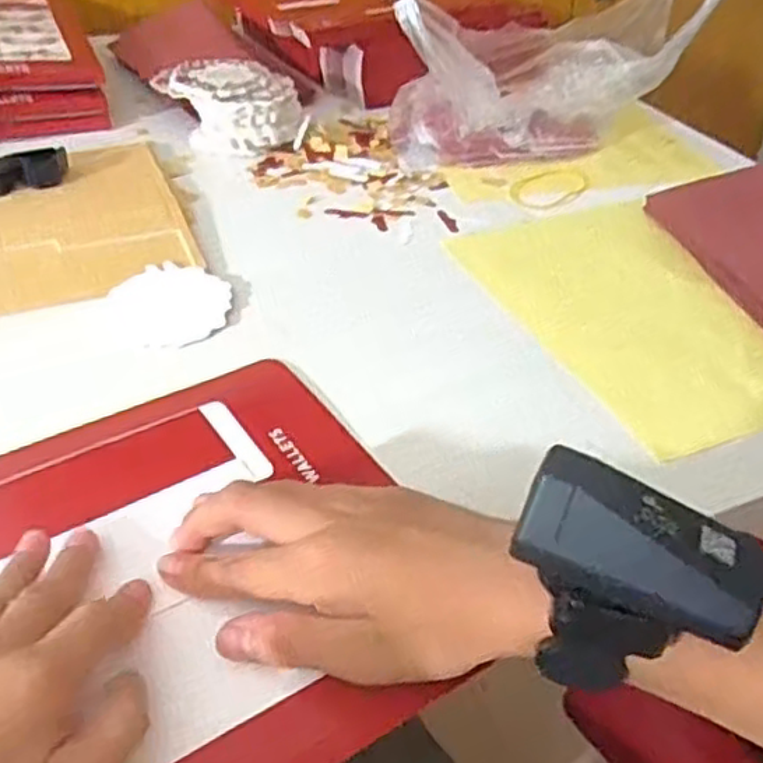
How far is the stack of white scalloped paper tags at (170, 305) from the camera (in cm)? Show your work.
Opposite edges: (107, 305), (232, 305)
True size ≈ 7.0 cm
Size in pixels = 232 - 107 = 125 px
Focal length ≈ 830 px
Distance from the camera = focal length · true size / size in pixels = 830 · 7.0 / 125 = 46.5 cm
